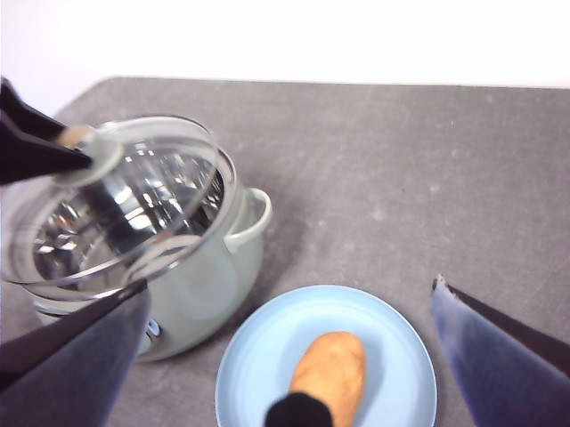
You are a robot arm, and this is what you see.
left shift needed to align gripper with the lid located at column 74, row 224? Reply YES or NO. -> YES
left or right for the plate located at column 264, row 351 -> left
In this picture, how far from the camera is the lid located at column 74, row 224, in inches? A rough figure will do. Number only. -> 18
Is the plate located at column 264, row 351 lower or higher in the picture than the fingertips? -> lower
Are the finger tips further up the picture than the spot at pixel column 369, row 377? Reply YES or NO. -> YES
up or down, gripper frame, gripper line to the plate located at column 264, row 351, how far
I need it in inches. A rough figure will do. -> 8 down
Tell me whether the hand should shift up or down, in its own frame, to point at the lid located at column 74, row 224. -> down
